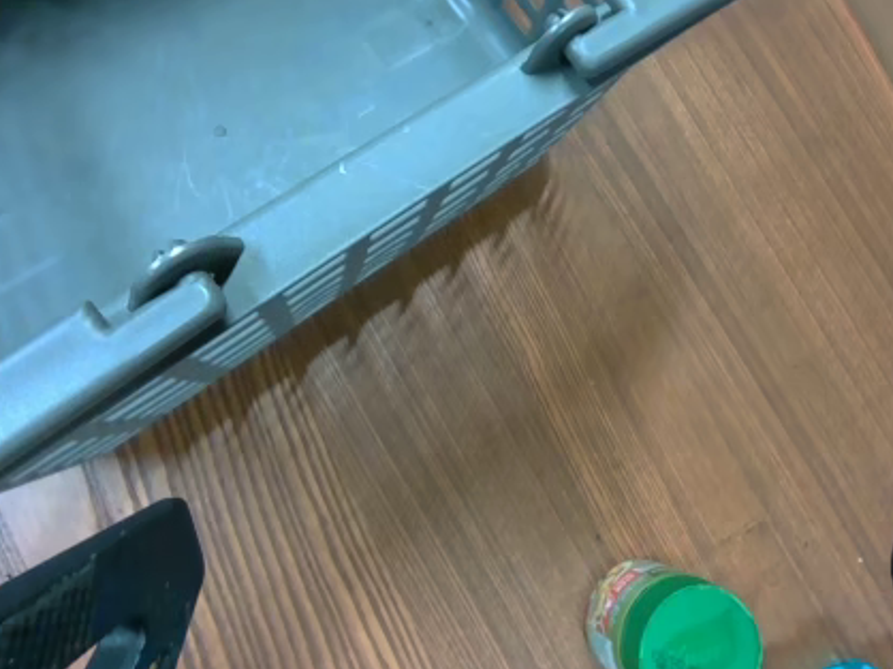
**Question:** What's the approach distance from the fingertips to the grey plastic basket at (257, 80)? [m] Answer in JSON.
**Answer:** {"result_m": 0.33}

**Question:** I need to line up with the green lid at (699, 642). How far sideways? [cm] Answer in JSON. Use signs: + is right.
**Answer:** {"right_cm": 7}

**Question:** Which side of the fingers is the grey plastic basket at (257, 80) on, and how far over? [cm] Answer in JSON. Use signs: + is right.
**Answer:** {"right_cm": -17}

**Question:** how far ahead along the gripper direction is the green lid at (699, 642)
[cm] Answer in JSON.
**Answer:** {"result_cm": 15}

